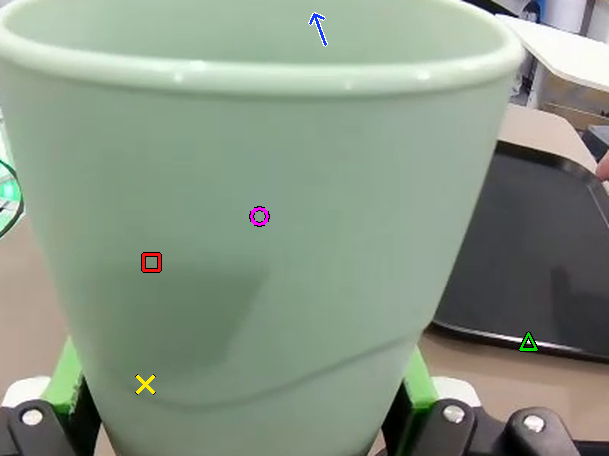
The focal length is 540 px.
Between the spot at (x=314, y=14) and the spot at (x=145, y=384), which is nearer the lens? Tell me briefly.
Pretty sure it's the spot at (x=145, y=384).
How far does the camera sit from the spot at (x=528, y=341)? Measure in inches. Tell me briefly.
Looks like 14.2 inches.
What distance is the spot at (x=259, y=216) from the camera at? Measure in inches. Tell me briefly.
Close to 2.3 inches.
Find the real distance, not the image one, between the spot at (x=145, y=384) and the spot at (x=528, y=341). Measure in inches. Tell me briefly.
Roughly 13.5 inches.
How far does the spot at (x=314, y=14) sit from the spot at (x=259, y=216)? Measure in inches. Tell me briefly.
Around 2.9 inches.
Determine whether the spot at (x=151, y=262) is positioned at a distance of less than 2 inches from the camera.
no
